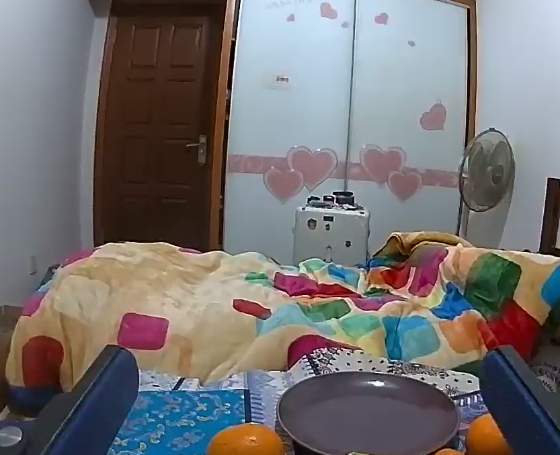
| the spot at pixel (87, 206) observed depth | 276.0 centimetres |
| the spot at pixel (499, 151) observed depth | 185.2 centimetres |
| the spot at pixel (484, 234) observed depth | 215.8 centimetres |
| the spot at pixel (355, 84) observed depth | 225.6 centimetres |
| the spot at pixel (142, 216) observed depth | 281.2 centimetres |
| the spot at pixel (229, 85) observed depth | 218.0 centimetres |
